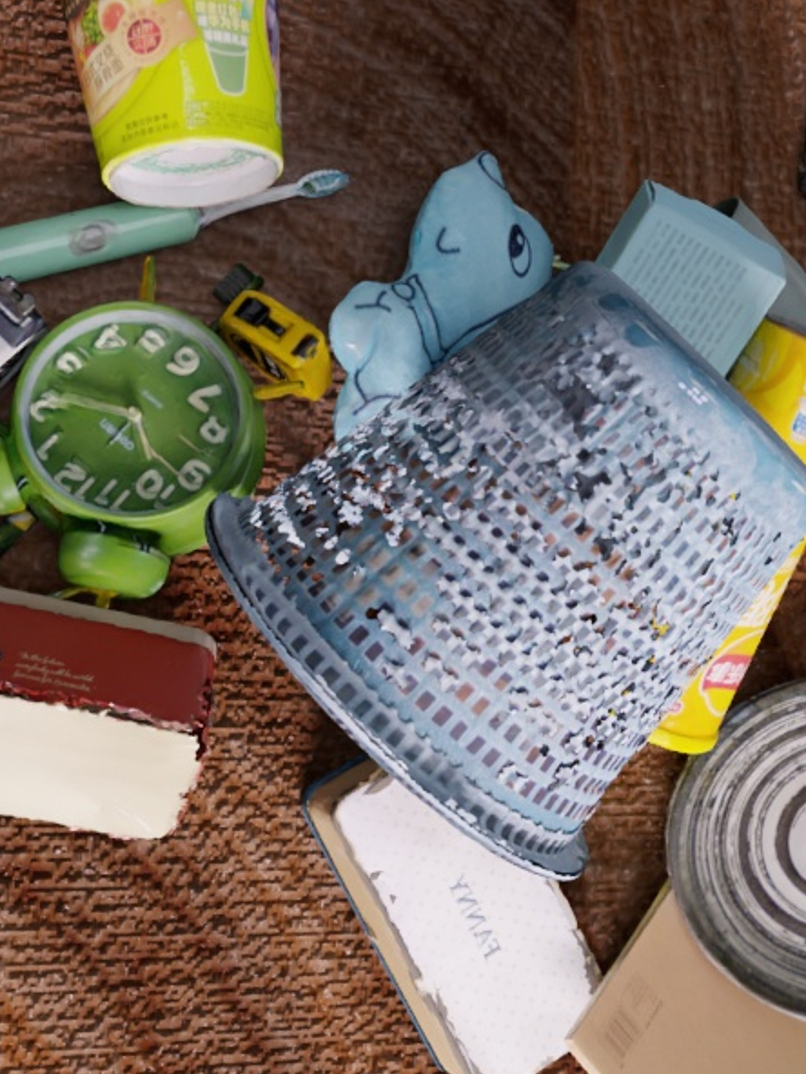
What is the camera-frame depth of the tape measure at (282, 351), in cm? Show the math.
Opposite edges: (220, 333), (324, 333)
Physical span across the view ~ 5.0 cm
Span in pixels = 324 - 220 = 104 px
Focal length ~ 1670 px
Depth = focal length * physical span / span in pixels = 1670 * 5.0 / 104 = 80.3 cm
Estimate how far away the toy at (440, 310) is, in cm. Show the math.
Opposite edges: (334, 415), (553, 246)
Physical span across the view ~ 13.6 cm
Span in pixels = sqrt((553 - 334)**2 + (415 - 246)**2) = 277 px
Depth = focal length * physical span / span in pixels = 1670 * 13.6 / 277 = 82.0 cm
